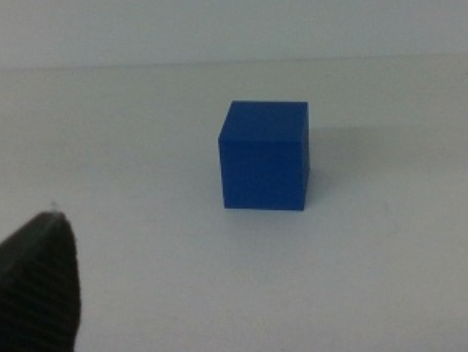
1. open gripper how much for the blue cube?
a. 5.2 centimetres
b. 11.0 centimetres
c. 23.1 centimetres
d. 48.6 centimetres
a
